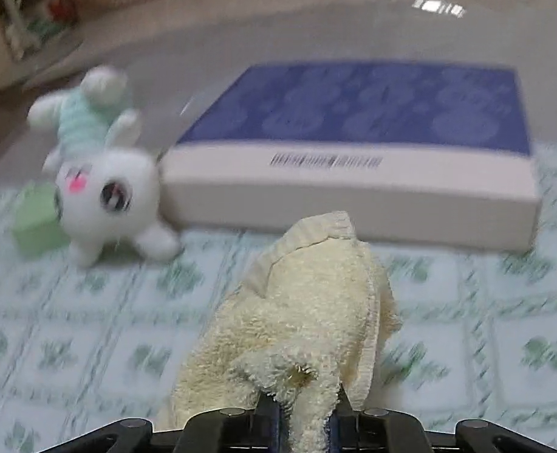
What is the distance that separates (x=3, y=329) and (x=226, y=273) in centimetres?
24.9

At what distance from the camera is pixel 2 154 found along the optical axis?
74.6 centimetres

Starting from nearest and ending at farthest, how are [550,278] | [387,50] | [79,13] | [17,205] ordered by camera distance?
[550,278]
[17,205]
[387,50]
[79,13]

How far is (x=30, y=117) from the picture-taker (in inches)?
15.09

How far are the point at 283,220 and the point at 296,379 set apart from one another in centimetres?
28.1

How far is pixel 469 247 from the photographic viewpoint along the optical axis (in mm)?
342

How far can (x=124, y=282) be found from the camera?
414 millimetres

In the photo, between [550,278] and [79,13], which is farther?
[79,13]

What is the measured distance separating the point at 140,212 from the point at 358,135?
20.6 centimetres

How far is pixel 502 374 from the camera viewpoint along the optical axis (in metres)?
0.260

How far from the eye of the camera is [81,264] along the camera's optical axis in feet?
1.428

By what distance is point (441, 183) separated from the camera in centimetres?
32.9

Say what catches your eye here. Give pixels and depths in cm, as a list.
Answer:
- yellow towel [302, 325]: 14.0 cm

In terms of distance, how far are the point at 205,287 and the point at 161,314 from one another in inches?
1.77

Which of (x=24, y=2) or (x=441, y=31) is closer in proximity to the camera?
(x=441, y=31)

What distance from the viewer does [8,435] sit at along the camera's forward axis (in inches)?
11.97

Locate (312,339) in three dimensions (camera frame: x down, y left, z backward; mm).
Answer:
(34, -10, -132)

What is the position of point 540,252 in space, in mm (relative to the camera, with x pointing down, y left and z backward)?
(16, -213, -325)
